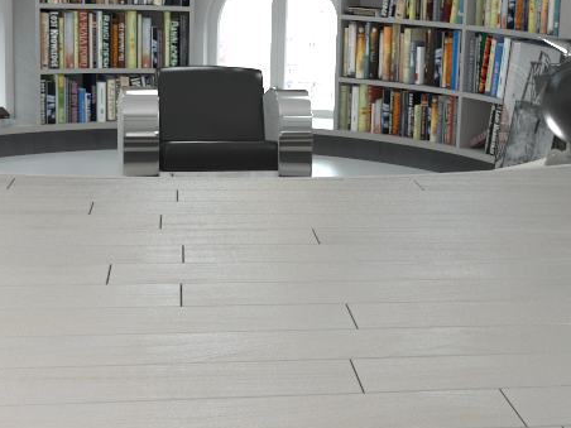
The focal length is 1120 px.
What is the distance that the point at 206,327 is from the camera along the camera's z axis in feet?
5.85

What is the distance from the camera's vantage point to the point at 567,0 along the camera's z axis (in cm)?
550

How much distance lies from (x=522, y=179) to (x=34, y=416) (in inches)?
72.6

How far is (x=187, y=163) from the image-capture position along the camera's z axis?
4934 mm

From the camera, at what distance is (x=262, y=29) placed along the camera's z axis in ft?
102

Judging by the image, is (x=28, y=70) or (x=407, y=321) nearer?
(x=407, y=321)

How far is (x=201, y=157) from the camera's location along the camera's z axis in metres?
4.94

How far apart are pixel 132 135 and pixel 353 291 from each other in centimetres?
300

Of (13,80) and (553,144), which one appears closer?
(553,144)

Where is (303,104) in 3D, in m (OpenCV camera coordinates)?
(0.08, -0.49, 5.01)

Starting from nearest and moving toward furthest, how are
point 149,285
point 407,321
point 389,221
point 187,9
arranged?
point 407,321 < point 149,285 < point 389,221 < point 187,9

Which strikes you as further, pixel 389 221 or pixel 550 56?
pixel 550 56

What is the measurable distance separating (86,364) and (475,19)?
16.9 feet

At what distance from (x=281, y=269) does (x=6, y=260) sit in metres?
0.50

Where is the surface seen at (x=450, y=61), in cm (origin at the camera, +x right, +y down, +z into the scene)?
(98, -91, 656)

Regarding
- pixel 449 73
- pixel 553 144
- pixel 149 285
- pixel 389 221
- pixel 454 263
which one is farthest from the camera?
pixel 449 73

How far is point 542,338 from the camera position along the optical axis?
174 centimetres

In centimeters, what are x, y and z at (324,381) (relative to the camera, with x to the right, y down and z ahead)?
(5, 23, 157)

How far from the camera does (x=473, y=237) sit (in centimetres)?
236

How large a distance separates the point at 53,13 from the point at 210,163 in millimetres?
2387

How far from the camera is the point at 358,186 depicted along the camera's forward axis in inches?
113

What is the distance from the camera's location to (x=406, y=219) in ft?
8.28

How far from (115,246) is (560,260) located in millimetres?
877
